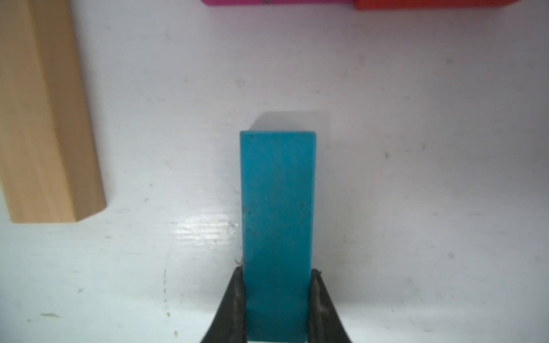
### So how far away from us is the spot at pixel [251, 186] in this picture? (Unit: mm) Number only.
74

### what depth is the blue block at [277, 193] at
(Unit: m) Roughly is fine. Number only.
0.07

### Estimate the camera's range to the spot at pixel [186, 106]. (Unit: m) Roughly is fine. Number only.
0.08

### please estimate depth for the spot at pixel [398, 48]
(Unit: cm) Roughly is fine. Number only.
8

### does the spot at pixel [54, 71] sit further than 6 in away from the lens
No.

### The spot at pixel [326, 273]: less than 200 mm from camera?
Yes.

